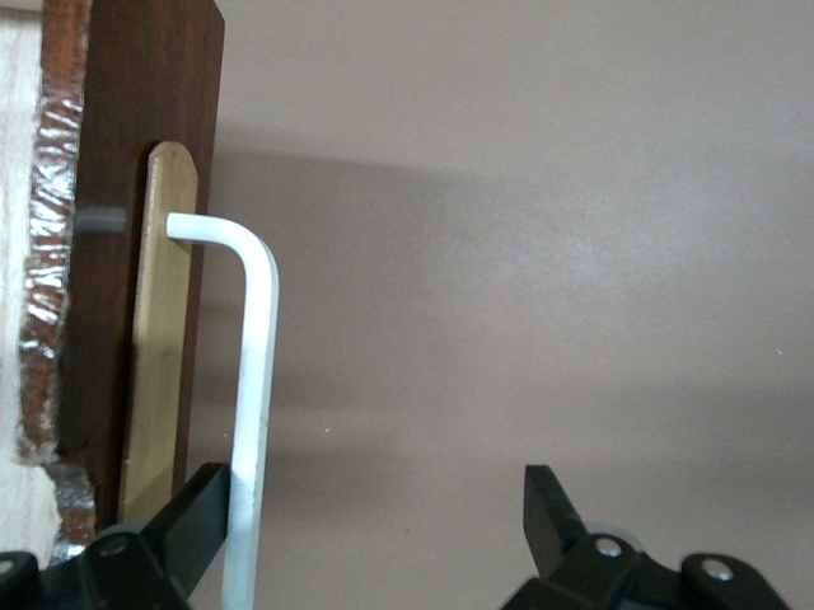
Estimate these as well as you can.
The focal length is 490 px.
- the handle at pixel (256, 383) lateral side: left
